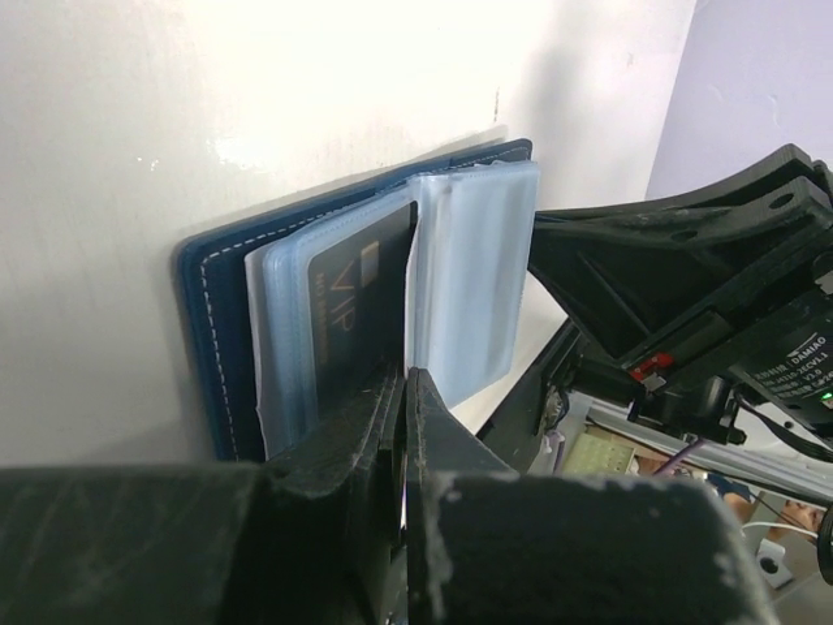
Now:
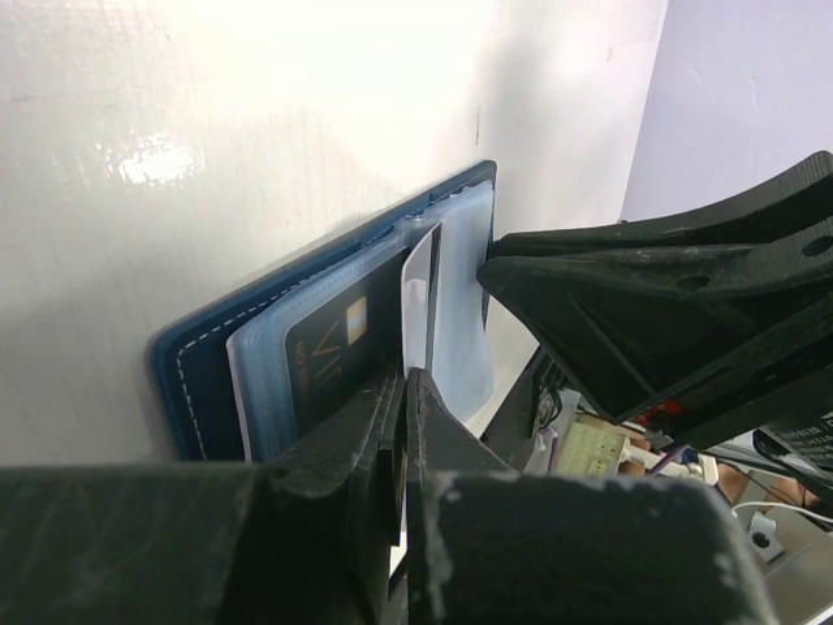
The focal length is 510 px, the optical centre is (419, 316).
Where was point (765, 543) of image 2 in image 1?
[774, 569]
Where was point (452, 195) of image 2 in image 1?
[477, 165]
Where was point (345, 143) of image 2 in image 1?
[372, 90]
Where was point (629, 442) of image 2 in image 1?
[636, 457]
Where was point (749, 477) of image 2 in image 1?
[759, 499]
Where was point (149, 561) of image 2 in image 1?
on the gripper
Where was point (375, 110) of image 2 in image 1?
[402, 63]
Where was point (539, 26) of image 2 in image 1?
[564, 13]
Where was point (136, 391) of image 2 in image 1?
[159, 293]
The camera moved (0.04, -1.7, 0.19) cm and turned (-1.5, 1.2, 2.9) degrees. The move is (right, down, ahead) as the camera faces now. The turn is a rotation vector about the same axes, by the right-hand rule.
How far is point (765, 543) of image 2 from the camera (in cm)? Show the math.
In image 1: (774, 569)
Lens distortion: too large to triangulate
Depth by eye ≈ 78.3 cm
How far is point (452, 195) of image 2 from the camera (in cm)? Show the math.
In image 1: (477, 165)
Lens distortion: small
With the camera's turn undone = (477, 165) rotated by (1.5, -1.2, -2.9) degrees = (459, 148)
Shift in y = 148 - 195 = -47 px
Pixels from centre = 148 - 316 = -168 px
Depth = (focal length × move down - pixels from centre × move ahead) / shift = (510 × (-1.7) - (-168) × 0.19) / (-47) = (-867 - (-31.92)) / (-47) = -835.08 / (-47) = 17.8 cm
